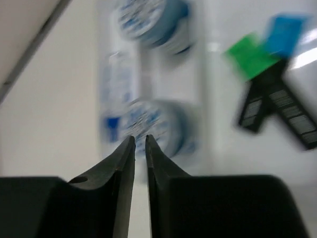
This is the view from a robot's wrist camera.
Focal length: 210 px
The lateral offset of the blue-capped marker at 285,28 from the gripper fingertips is 12.1 cm right.
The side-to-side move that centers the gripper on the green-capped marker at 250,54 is 10.1 cm right.
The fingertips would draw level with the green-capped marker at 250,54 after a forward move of 8.4 cm.
